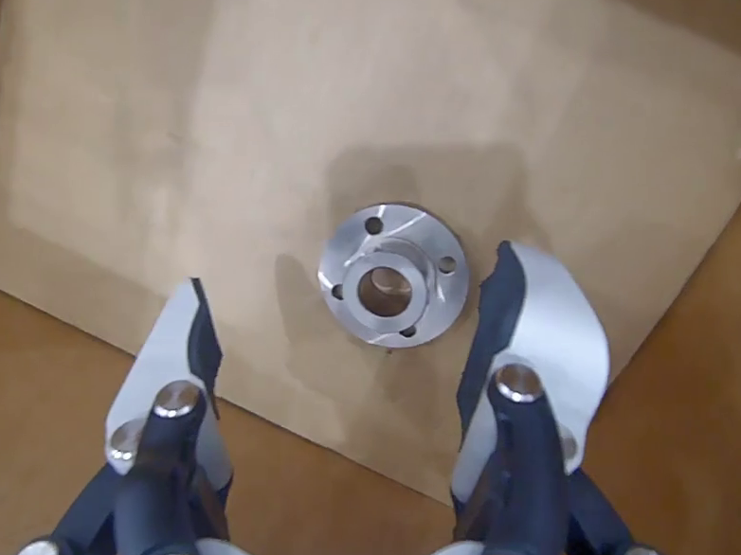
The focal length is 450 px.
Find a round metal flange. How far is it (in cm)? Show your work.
Pixel: (392, 285)
Edges: (342, 224), (446, 328)
Span in the image = sqrt((446 - 342)**2 + (328 - 224)**2) = 147 px
Physical span ~ 5.5 cm
Distance = focal length * physical span / span in the image = 450 * 5.5 / 147 = 16.8 cm
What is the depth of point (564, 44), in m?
0.140
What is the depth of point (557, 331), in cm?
8.9
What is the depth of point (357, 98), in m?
0.160
